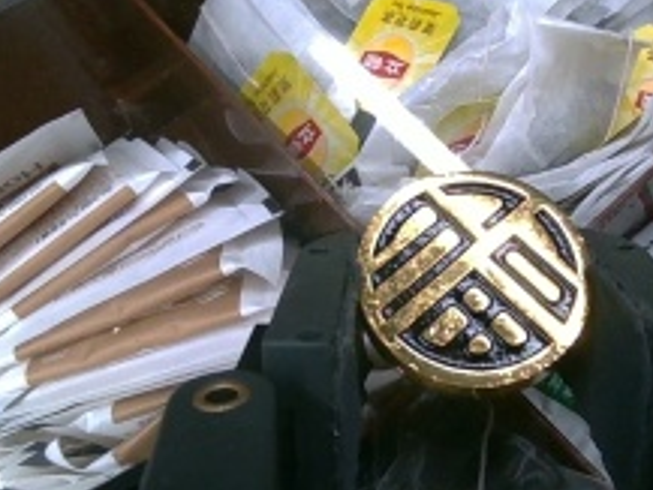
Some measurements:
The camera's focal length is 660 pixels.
Question: Of the round gold knob near (473, 284) and point (197, 275), which one is farther from the camera? Reply in plain English.
Answer: Point (197, 275) lies farther out.

Question: Of the thin divider wall near (209, 79) and point (519, 214), which sits deeper in the scene? Reply in plain English.
Answer: I'd go with the thin divider wall near (209, 79).

Question: Please estimate how far the round gold knob near (473, 284) lies from the thin divider wall near (209, 79). (Unit: cm) Reply in plain English.
Answer: About 9.0 cm apart.

Question: 8 cm: is point (476, 434) farther than that from the camera? Return a boolean.
Answer: true

